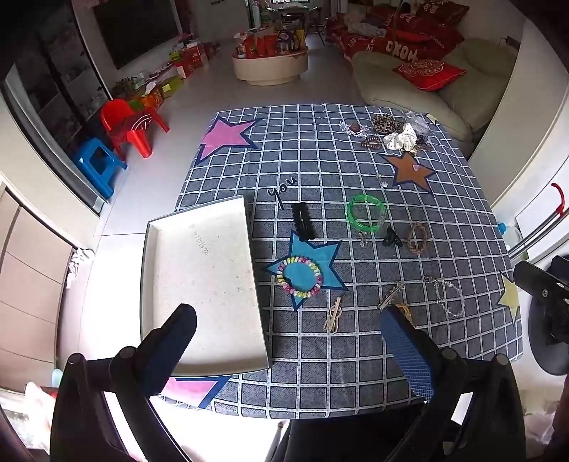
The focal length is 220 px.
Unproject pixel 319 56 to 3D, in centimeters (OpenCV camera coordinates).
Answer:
(47.1, -269.0, 228.6)

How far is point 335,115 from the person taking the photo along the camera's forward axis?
1.808 feet

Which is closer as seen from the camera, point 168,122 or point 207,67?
point 168,122

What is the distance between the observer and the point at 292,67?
1602 millimetres

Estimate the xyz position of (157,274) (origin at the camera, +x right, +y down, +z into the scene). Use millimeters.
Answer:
(-246, 60, 362)

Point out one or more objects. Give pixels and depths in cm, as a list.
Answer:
- white tray (198, 269): 35.9 cm

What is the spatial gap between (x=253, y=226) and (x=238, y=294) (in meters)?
0.126

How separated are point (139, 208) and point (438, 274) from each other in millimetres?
1538

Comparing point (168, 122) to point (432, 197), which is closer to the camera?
point (432, 197)

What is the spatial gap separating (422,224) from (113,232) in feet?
5.277

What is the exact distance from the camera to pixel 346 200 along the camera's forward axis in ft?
1.333

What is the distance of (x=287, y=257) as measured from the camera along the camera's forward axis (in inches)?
14.29

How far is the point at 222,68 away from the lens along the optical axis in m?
2.296

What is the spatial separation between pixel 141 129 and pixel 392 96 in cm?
169.8

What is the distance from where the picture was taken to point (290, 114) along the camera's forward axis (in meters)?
0.565

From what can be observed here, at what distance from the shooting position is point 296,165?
458 mm

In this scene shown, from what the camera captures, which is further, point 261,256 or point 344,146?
point 344,146

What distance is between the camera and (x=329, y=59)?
2.211 metres
